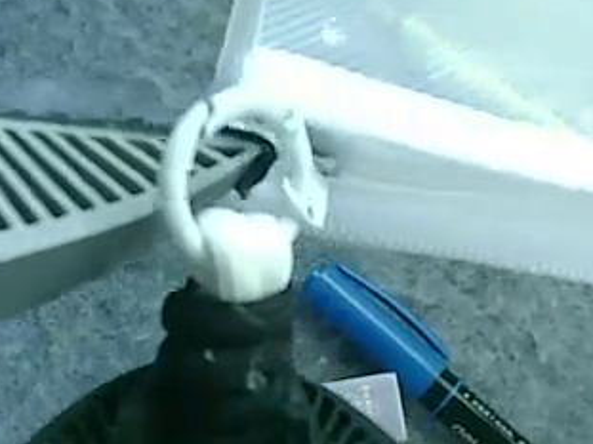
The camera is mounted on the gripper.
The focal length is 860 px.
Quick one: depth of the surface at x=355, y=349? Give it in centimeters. 22.3 centimeters
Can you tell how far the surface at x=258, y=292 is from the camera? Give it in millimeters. 104 millimeters
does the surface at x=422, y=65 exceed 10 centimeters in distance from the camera yes
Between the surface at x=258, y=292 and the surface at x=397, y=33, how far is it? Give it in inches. 6.0 inches
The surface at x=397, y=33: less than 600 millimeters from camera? yes
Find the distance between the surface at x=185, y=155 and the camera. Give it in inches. 4.3 inches
